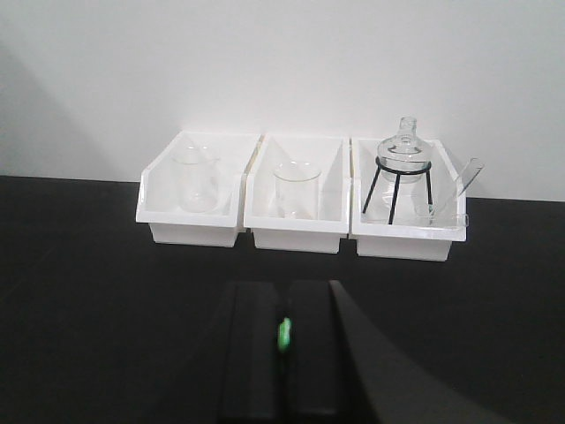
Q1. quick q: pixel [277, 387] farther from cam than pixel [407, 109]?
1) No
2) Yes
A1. 1

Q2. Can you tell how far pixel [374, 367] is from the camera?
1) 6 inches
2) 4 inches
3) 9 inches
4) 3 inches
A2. 4

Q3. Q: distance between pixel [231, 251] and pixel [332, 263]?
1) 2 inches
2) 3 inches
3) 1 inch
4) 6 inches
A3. 4

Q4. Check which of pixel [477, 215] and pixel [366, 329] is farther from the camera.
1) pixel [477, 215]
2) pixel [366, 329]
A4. 1

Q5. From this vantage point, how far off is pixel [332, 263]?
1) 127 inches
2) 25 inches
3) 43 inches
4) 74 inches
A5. 2

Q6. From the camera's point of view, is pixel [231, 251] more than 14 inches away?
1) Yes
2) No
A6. 1

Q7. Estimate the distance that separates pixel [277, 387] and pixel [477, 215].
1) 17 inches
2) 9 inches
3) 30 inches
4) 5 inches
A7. 3

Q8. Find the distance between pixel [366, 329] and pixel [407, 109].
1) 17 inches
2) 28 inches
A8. 2

